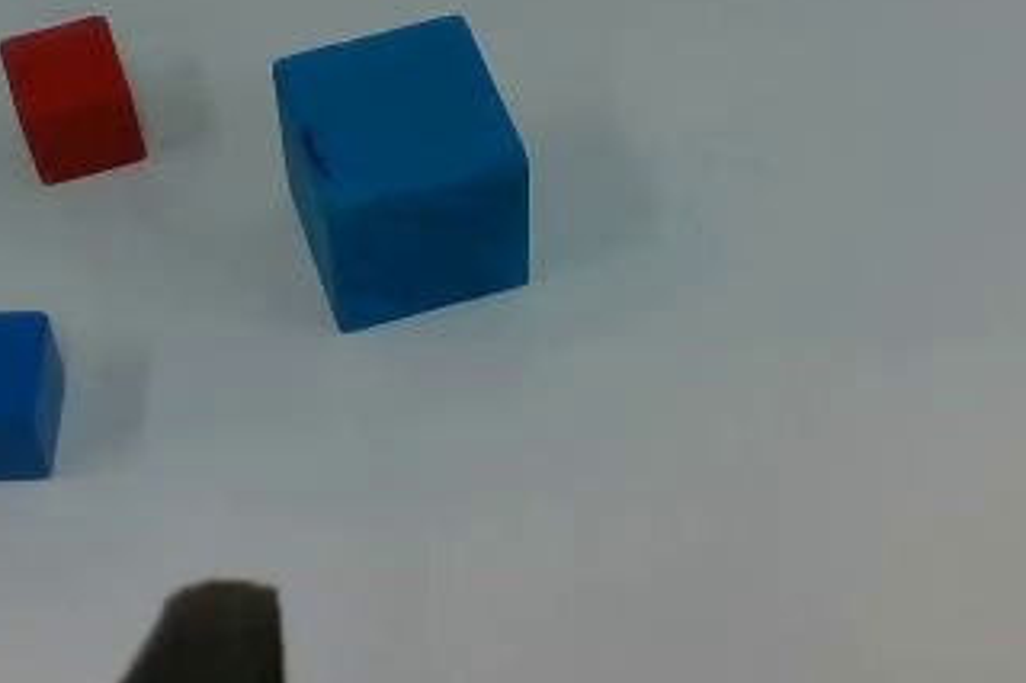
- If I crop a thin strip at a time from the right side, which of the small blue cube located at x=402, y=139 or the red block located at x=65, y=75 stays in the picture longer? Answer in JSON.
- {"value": "the red block"}
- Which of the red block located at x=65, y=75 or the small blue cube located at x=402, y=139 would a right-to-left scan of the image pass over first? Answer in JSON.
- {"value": "the small blue cube"}
